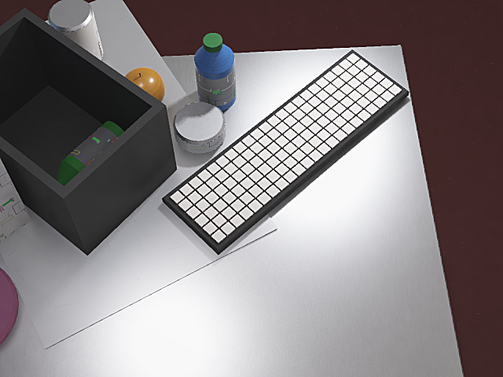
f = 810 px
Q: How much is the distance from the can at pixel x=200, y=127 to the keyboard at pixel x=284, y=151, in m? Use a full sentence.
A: The can at pixel x=200, y=127 and the keyboard at pixel x=284, y=151 are 0.14 m apart.
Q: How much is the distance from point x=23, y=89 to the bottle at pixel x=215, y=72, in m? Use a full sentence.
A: Point x=23, y=89 and the bottle at pixel x=215, y=72 are 0.33 m apart.
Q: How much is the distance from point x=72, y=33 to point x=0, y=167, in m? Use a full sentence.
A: Point x=72, y=33 and point x=0, y=167 are 0.31 m apart.
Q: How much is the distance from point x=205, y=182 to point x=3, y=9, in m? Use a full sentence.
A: Point x=205, y=182 and point x=3, y=9 are 1.34 m apart.
